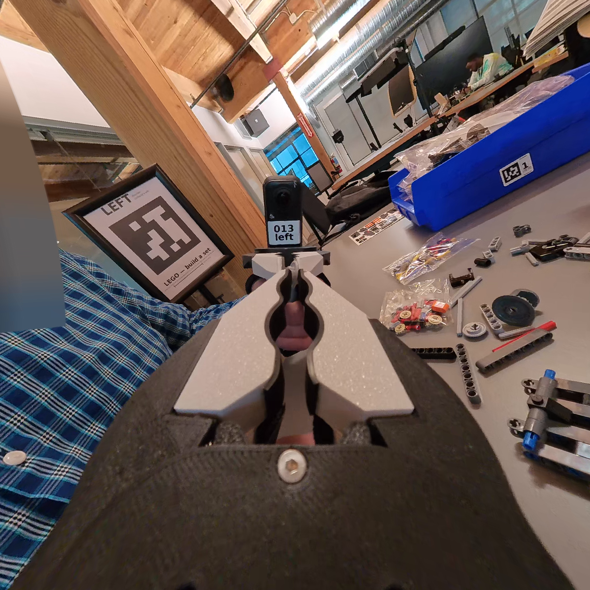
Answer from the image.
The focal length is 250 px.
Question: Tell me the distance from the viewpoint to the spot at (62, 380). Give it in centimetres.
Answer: 20.6 cm.

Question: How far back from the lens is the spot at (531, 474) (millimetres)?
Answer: 135 mm.

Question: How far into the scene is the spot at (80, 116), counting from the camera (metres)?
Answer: 2.222 m.

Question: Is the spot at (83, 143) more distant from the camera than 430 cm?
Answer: Nope.

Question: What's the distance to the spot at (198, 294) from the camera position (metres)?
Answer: 0.902 m.

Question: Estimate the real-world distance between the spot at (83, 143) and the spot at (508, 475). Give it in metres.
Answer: 3.850 m.

